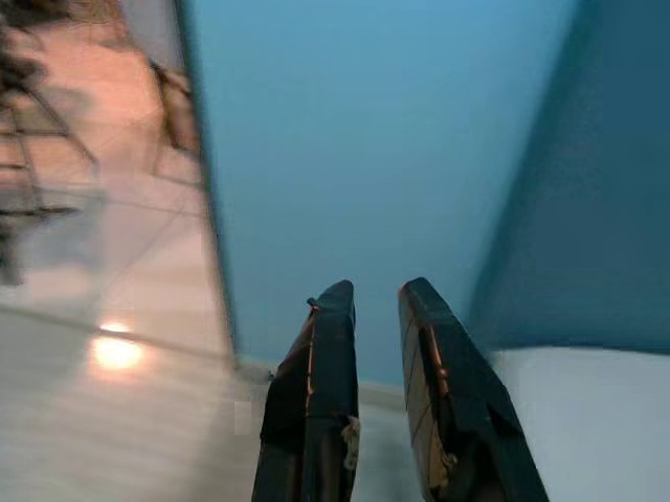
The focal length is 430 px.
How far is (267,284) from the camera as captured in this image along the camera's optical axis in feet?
2.524

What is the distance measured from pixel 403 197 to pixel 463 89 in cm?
16.3

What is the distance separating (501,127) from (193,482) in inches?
30.84

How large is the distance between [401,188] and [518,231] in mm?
167

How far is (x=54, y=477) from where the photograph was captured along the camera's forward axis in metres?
0.786

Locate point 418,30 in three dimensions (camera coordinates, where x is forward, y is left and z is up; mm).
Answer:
(456, -89, 232)

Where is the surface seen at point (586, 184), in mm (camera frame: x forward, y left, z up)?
(437, -260, 64)

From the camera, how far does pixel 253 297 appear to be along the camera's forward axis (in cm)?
79.4

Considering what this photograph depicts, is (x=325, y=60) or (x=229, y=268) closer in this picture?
(x=325, y=60)

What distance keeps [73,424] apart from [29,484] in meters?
0.111

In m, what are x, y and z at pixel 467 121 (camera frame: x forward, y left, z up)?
(0.508, -0.159, 0.149)

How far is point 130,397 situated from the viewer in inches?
34.46

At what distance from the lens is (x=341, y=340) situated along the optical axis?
0.240ft

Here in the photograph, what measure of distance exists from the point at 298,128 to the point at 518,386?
1.349 feet

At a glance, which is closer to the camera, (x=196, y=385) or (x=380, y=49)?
(x=380, y=49)

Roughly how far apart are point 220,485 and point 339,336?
84.0 centimetres

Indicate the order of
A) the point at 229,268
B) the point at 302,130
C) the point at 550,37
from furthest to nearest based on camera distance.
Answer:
the point at 229,268
the point at 302,130
the point at 550,37

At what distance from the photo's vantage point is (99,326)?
39.93 inches

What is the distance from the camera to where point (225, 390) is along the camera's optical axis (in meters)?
0.898

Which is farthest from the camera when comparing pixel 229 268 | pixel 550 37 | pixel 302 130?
pixel 229 268

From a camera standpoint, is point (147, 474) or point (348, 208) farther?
point (147, 474)

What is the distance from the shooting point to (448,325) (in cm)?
8.0

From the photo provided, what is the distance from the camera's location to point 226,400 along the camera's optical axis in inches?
34.71
